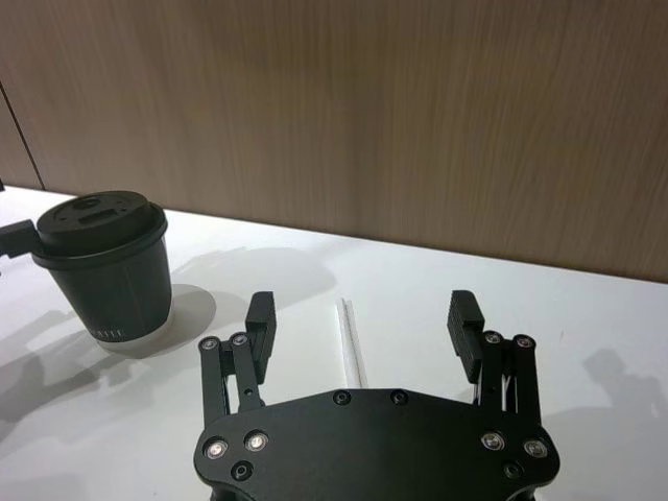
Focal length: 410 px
Would the point at (160, 77) be farther from the viewpoint than the straw at (350, 346)? Answer in JSON.
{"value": true}
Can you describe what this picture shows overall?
A black gripper with two open fingers reaches in from the bottom of the view. Beyond it, a thin, pale, stick-like item lies between the fingers, and a dark lidded cup stands to the left with another dark gripper part at its edge. Behind them is a brown wood-grain panel.
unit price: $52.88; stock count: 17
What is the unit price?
$52.88
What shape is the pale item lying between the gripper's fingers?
Long, thin and straight
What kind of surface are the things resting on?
They are resting on a smooth white surface.
